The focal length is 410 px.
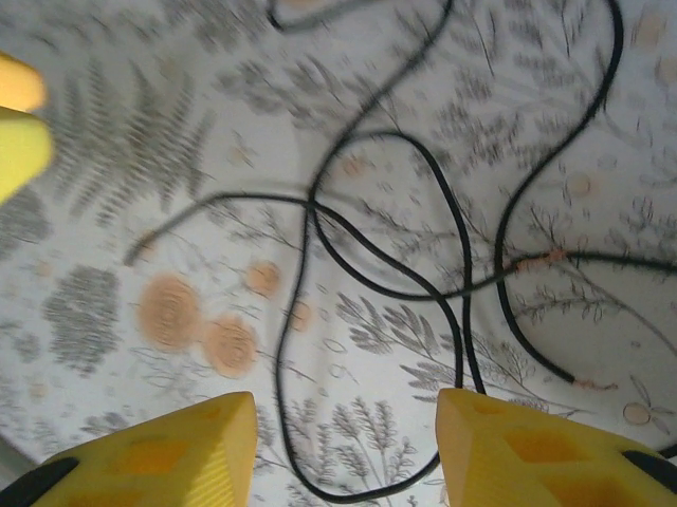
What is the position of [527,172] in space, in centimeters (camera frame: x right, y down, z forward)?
(7.8, -3.4, 17.2)

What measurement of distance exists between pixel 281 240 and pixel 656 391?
0.540ft

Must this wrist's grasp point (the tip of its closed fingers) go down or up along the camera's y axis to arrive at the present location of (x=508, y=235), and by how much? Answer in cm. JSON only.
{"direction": "up", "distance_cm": 4.3}

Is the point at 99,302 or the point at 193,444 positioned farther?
the point at 99,302

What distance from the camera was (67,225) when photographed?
9.63 inches

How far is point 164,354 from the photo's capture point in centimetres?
21.6

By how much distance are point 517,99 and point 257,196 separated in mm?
128

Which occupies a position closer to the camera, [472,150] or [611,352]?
[611,352]

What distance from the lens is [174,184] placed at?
0.22 metres

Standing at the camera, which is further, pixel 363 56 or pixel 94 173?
pixel 94 173

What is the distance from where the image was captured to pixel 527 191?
17.1 cm

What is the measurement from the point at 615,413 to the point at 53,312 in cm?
28.8

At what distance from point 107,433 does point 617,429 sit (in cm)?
24.3

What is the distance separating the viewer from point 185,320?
214mm

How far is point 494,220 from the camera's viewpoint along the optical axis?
0.570ft

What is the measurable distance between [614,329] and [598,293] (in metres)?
0.01

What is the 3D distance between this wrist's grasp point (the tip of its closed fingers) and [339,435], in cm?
10.2

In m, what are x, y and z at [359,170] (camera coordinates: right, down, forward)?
(0.008, -0.039, 0.194)

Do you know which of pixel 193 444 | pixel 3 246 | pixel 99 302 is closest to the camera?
pixel 193 444

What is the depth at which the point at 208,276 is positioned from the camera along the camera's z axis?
212 millimetres

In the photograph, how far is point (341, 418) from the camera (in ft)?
0.61

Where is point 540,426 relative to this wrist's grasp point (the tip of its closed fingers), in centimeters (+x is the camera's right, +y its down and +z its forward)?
(3.4, -0.5, -2.2)

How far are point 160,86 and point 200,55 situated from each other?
3.0cm

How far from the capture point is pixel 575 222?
164 mm

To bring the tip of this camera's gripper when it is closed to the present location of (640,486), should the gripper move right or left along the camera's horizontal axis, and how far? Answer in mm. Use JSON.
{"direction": "right", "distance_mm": 39}

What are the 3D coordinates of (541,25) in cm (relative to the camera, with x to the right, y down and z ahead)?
(8.6, -9.8, 17.5)

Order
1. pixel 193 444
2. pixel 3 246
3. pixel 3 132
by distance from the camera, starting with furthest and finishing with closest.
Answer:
pixel 3 246 → pixel 3 132 → pixel 193 444
